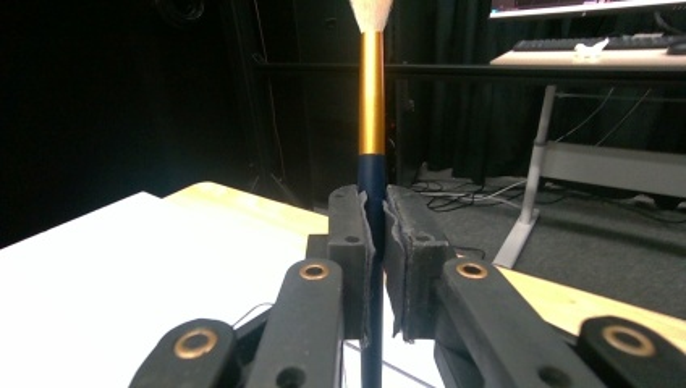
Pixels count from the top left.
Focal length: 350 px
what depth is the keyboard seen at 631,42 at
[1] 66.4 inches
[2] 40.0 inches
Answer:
[2] 40.0 inches
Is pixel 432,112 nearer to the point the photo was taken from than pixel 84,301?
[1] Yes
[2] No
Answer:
[2] No
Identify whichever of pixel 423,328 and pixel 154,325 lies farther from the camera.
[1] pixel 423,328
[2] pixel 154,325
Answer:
[2] pixel 154,325
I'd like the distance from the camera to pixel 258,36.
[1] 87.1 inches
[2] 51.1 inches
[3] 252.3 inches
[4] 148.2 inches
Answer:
[2] 51.1 inches
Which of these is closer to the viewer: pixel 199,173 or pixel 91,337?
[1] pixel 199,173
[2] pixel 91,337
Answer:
[2] pixel 91,337
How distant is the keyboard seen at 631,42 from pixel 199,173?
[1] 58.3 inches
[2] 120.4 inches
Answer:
[1] 58.3 inches
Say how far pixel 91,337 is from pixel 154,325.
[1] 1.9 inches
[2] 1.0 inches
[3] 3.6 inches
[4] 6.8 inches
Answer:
[1] 1.9 inches
